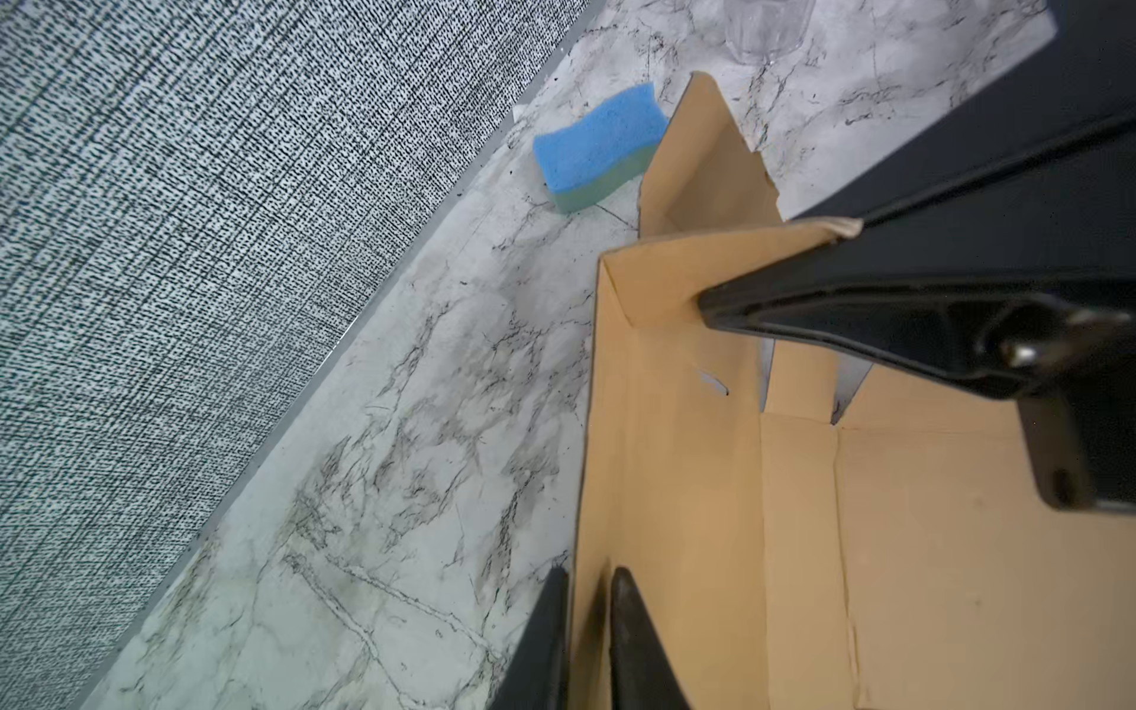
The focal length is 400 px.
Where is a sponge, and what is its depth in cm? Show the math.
Location: (593, 154)
Edges: (588, 114), (624, 182)
Span in the image = √((624 − 588)² + (182 − 114)²) = 77 px
Physical span ≈ 6.1 cm
Depth = focal length × physical span / span in the image = 400 × 6.1 / 77 = 31.7 cm
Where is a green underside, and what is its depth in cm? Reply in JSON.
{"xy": [570, 200], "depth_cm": 33.8}
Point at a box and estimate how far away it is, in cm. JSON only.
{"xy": [854, 563], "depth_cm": 19.5}
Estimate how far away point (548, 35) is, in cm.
42.5
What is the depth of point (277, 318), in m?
0.363
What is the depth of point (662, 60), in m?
0.370
